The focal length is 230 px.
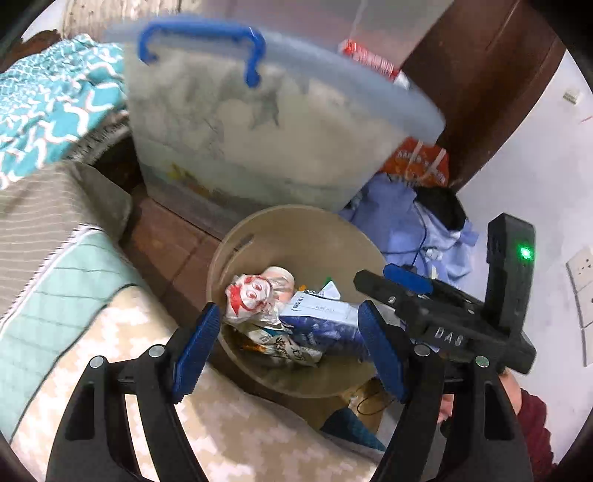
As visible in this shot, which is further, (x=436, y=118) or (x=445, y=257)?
(x=445, y=257)

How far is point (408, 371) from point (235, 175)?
27.4 cm

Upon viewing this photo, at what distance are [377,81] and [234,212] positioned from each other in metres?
0.263

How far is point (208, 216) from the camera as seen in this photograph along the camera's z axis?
379mm

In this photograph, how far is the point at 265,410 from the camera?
129 mm

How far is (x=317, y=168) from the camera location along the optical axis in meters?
0.239

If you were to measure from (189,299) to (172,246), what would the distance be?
0.113m

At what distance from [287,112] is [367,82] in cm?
8.1

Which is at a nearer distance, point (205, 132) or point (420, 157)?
point (205, 132)

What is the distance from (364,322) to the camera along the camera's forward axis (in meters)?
0.107

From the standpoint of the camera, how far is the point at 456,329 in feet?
0.326

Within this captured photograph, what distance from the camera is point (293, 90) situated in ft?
0.557

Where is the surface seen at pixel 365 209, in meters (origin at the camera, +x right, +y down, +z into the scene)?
(0.187, -0.096, 0.542)

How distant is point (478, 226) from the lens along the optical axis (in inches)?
21.47

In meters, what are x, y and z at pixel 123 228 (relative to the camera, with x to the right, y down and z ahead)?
(-0.332, -0.039, 0.362)

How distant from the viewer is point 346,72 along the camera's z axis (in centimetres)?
14.3

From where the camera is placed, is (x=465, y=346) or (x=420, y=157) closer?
(x=465, y=346)
